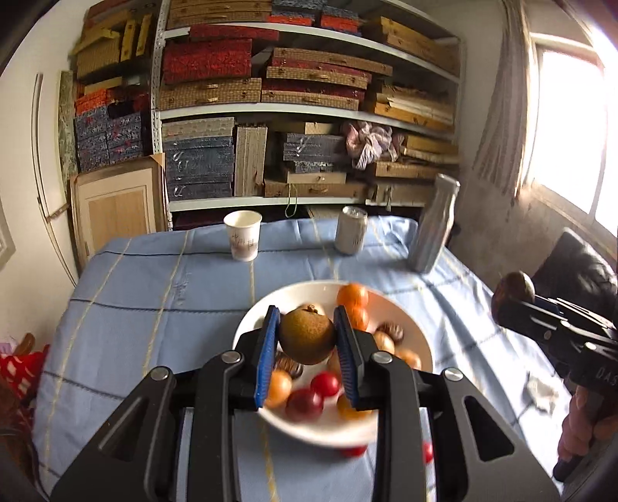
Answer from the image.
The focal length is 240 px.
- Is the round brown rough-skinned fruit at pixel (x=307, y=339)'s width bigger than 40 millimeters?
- No.
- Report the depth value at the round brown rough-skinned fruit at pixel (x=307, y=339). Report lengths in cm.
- 10.4 centimeters.
